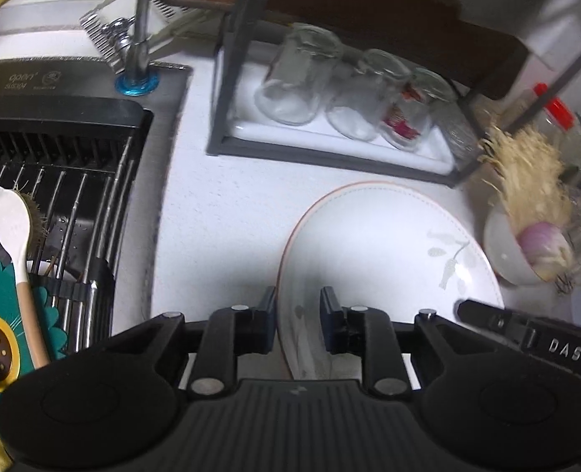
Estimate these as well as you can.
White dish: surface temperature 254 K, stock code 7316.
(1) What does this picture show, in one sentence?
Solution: A robot gripper is above a kitchen counter holding a white dish, near a sink with a black slatted rack and a shelf of clear glasses.
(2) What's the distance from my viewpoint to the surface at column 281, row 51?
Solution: Looks like 23.7 centimetres.
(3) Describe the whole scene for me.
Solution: A white plate or shallow dish rests on a pale countertop, with black gripper parts across the bottom of the view. Behind it, upside-down clear glasses stand on a white shelf with a dark frame, and a bowl holding a purple and white onion-like item sits to the right. On the left is a dark sink area with a black slatted rack and a brush.
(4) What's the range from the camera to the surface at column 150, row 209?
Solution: The depth is 20.6 centimetres.
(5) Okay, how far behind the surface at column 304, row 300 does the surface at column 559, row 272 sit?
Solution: Around 7.0 centimetres deeper.
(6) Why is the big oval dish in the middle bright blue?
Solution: It isn't blue; it's white.
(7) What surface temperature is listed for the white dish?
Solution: 254 K
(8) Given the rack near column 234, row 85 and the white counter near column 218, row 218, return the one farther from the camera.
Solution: The white counter.
